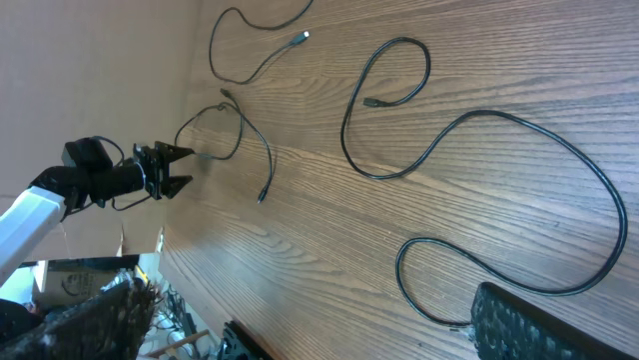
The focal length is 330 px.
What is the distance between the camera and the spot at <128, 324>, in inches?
3.2 in
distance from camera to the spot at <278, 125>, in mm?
606 mm
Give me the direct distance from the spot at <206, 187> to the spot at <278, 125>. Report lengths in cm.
28.4 cm
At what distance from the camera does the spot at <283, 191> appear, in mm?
579 mm
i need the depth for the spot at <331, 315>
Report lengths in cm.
48.0 cm
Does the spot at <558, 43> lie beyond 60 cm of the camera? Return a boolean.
false
